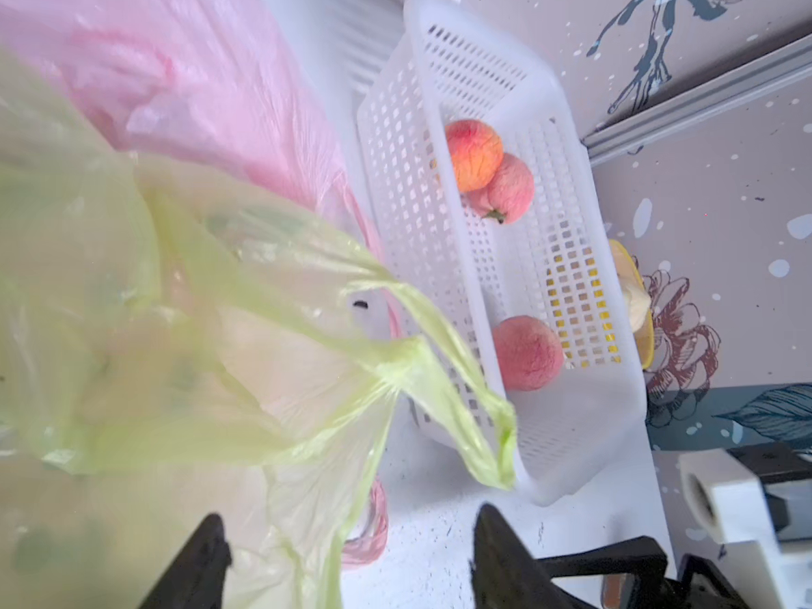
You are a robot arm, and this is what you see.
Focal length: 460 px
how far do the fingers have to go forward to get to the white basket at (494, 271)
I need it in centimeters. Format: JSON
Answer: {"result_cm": 38.8}
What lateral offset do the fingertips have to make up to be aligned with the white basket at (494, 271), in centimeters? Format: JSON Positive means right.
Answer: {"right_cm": 16.6}
